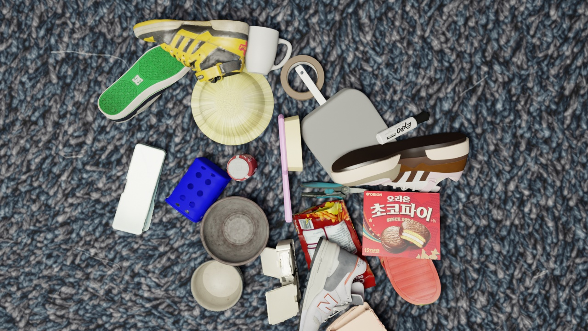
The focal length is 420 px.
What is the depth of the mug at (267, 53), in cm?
90.1
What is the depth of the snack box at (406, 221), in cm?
87.6
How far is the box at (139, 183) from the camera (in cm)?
93.6
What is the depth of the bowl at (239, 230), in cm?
91.8
